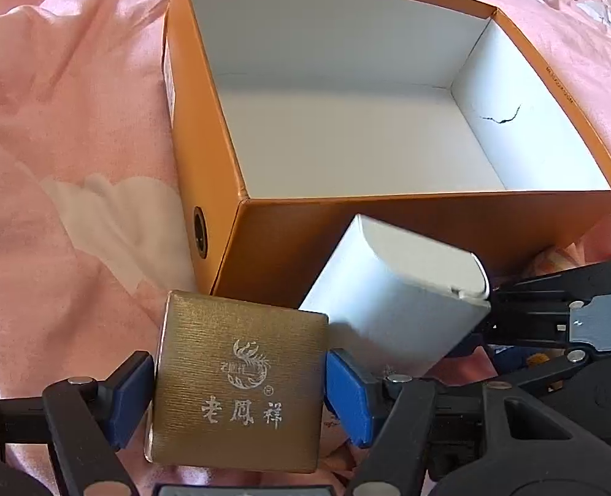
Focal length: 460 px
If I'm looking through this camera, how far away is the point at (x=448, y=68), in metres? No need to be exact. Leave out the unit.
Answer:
0.43
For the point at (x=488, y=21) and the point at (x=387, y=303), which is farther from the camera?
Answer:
point at (x=488, y=21)
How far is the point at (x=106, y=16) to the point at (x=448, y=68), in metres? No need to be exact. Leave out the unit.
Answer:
0.33
